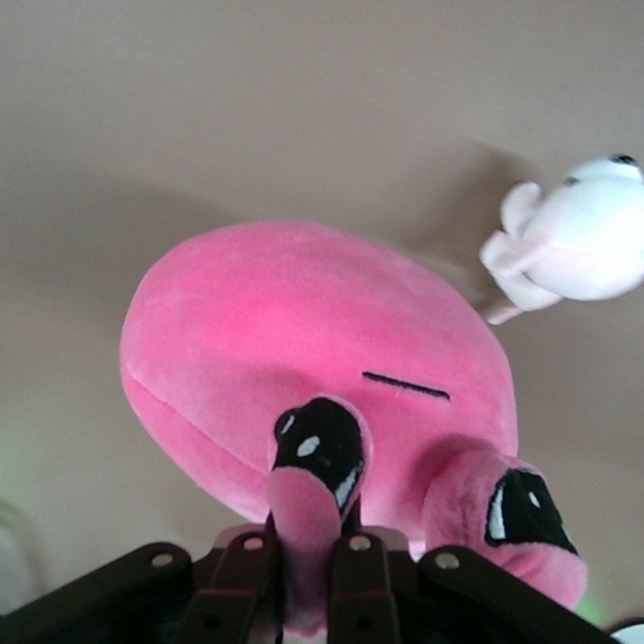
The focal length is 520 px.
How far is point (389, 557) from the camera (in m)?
0.122
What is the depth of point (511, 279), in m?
0.497
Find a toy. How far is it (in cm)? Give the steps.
Pixel: (584, 242)
Edges: (566, 178), (596, 299)
Apparent size = sqrt((596 - 566)**2 + (299 - 178)**2) = 125 px
Physical size ~ 9.9 cm
Distance from the camera = focal length * physical size / apparent size = 520 * 9.9 / 125 = 41.2 cm
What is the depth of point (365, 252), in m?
0.217
